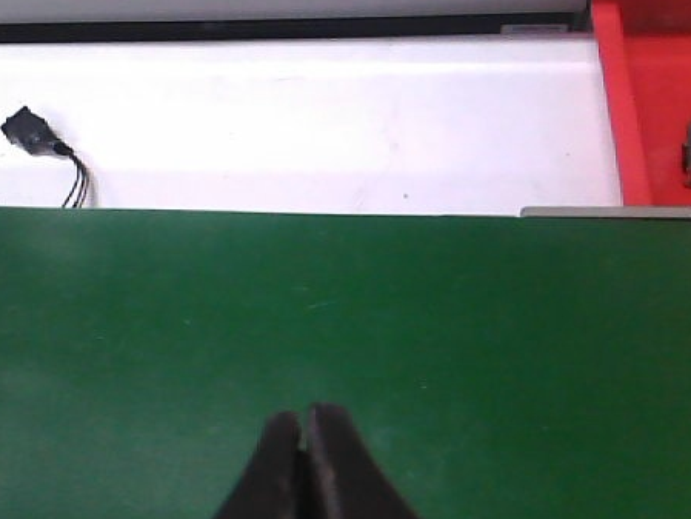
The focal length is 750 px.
Q: I'd like to know the distance between the surface at [103, 245] and the surface at [2, 368].
A: About 62 millimeters
Q: distance the surface at [630, 66] and the surface at [279, 350]
A: About 270 millimeters
Q: Find the real distance, not the image one, between the surface at [113, 234] and the surface at [630, 371].
A: About 207 millimeters
Q: What's the camera depth reading for the surface at [2, 368]?
A: About 287 millimeters
